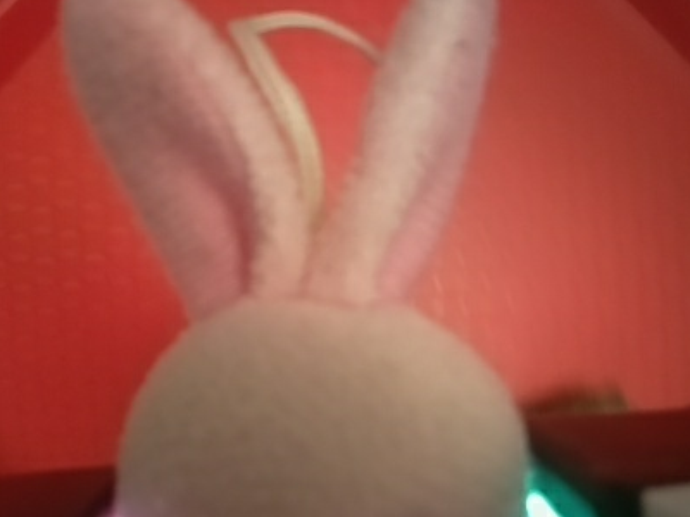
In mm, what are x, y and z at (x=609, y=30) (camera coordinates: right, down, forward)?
(93, -81, 204)

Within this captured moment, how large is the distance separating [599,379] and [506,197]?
0.072 m

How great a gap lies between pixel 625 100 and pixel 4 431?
9.39 inches

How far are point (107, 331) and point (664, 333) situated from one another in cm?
19.1

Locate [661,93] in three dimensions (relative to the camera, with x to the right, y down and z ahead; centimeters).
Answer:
(11.3, -5.9, 20.5)

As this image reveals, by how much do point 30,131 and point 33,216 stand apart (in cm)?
2.7

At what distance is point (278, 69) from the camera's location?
7.45 inches

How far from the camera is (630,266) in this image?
0.655ft

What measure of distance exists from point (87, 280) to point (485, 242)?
13.1 centimetres

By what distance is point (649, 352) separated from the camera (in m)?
0.199

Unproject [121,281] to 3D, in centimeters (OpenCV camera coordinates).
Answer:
(-7.2, 0.7, 18.0)

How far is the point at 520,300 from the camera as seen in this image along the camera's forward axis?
0.194 m

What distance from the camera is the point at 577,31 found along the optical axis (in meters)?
0.202

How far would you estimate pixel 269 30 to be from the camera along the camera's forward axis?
190 millimetres

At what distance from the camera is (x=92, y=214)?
0.590 ft

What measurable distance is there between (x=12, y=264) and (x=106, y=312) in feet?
0.110

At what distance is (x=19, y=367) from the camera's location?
0.175 meters

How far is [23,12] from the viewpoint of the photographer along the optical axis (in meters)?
0.171
